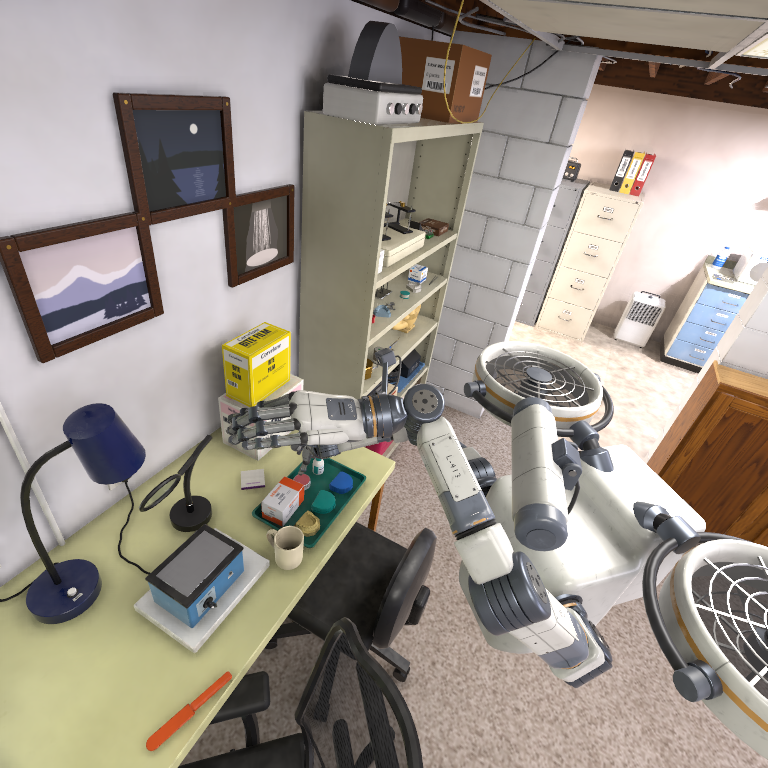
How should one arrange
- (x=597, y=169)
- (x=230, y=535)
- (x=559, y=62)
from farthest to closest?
1. (x=597, y=169)
2. (x=559, y=62)
3. (x=230, y=535)

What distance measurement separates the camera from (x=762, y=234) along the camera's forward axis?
12.620 ft

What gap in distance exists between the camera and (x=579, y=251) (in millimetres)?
4011

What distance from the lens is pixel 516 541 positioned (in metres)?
0.807

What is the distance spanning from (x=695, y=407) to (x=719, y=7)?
6.326 ft

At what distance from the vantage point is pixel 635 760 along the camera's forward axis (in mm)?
1630

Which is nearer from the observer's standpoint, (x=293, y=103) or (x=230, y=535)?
(x=230, y=535)

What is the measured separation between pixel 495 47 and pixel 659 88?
252.4 centimetres

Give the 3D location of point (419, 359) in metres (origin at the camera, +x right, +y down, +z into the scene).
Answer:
(0.218, -0.150, 2.736)

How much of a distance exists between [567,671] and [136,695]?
0.899 meters

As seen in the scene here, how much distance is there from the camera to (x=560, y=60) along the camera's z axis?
203.8 centimetres

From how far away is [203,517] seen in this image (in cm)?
131.6

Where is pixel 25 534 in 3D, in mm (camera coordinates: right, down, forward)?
(-901, 378, 1122)

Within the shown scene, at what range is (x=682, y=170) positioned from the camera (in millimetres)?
3894

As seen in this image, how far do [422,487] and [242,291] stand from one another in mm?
1568

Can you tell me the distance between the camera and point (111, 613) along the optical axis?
1.093 metres

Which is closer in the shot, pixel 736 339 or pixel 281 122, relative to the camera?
pixel 281 122

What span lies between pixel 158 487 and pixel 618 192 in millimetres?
4264

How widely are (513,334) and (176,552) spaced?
3796 millimetres

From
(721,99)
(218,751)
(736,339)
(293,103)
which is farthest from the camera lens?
(721,99)

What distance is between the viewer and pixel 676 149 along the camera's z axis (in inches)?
151.45

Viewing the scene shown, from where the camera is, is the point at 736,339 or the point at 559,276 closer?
the point at 736,339

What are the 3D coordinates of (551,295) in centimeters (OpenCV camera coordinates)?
(161.6, -85.4, 430.4)
